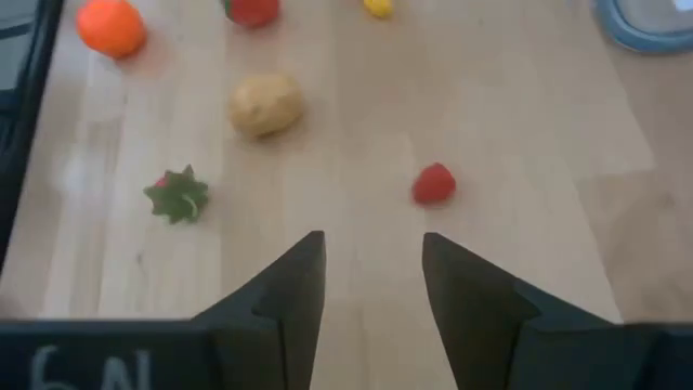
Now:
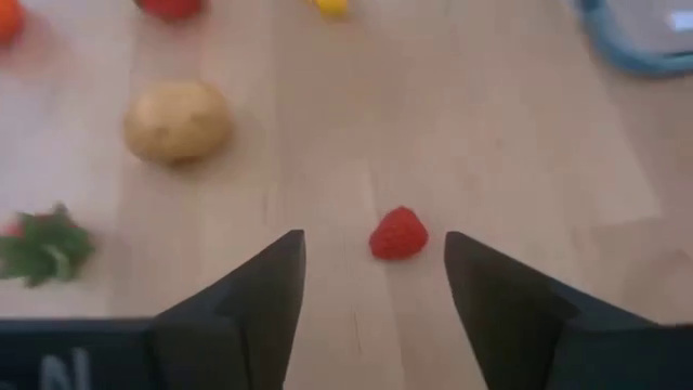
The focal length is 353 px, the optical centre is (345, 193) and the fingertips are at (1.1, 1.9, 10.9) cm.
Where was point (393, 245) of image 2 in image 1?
[429, 194]
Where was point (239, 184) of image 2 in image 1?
[311, 150]
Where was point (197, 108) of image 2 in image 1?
[281, 94]
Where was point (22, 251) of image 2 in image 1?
[170, 197]
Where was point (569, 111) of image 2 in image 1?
[578, 86]
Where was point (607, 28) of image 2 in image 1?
[616, 15]
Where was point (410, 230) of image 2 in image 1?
[442, 181]
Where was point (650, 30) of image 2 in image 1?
[656, 12]
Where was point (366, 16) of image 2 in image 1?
[408, 15]
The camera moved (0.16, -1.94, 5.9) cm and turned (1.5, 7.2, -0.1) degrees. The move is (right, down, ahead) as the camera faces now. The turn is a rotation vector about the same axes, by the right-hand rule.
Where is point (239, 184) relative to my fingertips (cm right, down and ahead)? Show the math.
In image 1: (311, 150)
Lens distortion: small
With the camera's turn undone = (311, 150) rotated by (-1.5, -7.2, 0.1) degrees = (266, 158)
Parallax in x = 266 − 239 = 27 px
Pixels from centre = 266 − 345 = -79 px
Depth = (focal length × move right − pixels from centre × move ahead) / parallax = (353 × 0.16 − (-79) × 5.9) / 27 = (56.48 − (-466.1)) / 27 = 522.58 / 27 = 19.4 cm
Right of the camera = (x − centre x) × depth / focal length = (239 − 345) × 19.4 / 353 = -5.8 cm
Down from the camera = (y − centre y) × depth / focal length = (184 − 193) × 19.4 / 353 = -0.5 cm
From the fingertips = (right, down, depth) − fingertips = (-5.8, -0.5, 19.4) − (1.1, 1.9, 10.9) = (-6.9, -2.4, 8.5) cm
Would the fingertips close on that exact spot? no
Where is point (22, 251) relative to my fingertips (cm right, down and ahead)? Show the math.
In image 1: (170, 197)
Lens distortion: small
With the camera's turn undone = (170, 197) rotated by (-1.5, -7.2, 0.1) degrees = (111, 207)
Parallax in x = 111 − 22 = 89 px
Pixels from centre = 111 − 345 = -234 px
Depth = (focal length × move right − pixels from centre × move ahead) / parallax = (353 × 0.16 − (-234) × 5.9) / 89 = (56.48 − (-1380.6)) / 89 = 1437.08 / 89 = 16.1 cm
Right of the camera ≈ -14.9 cm
Down from the camera ≈ 2.7 cm
From the fingertips = (right, down, depth) − fingertips = (-14.9, 2.7, 16.1) − (1.1, 1.9, 10.9) = (-16.0, 0.8, 5.2) cm
Would the fingertips close on that exact spot? no
